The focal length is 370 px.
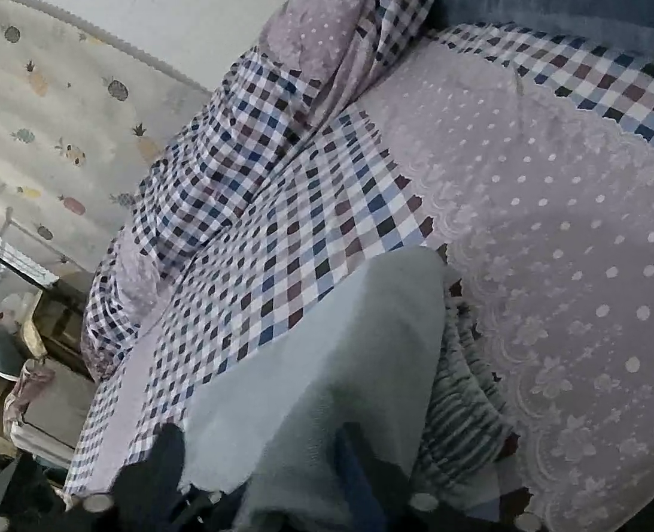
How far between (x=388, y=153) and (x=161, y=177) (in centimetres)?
77.0

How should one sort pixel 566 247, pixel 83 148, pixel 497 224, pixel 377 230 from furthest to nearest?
pixel 83 148, pixel 377 230, pixel 497 224, pixel 566 247

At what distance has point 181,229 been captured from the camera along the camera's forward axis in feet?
3.14

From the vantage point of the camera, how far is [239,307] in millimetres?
604

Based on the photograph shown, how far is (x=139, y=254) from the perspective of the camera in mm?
980

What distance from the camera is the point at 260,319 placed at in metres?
0.53

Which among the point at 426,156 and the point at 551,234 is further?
the point at 426,156

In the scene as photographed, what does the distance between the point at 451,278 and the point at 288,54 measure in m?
0.68

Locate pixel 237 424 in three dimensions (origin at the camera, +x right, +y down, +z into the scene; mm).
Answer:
(-90, 164, 351)

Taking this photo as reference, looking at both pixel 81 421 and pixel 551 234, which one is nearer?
pixel 551 234

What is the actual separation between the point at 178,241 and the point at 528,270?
906 mm

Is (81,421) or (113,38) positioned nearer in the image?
(113,38)

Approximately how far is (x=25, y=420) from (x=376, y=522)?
1.71m

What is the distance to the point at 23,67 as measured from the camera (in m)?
0.96

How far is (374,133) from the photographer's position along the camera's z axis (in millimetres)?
637

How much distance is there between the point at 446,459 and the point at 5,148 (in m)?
1.89

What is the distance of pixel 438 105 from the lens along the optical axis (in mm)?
537

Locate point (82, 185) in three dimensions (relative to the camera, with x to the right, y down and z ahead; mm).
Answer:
(-1035, -403, 1337)

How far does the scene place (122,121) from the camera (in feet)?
3.99

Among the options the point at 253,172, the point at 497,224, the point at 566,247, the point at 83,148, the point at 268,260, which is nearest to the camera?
the point at 566,247

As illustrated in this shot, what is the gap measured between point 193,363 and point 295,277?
0.28 meters

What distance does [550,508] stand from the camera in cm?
14.9

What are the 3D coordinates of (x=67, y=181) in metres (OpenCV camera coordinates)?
(-1.106, -0.432, 1.312)
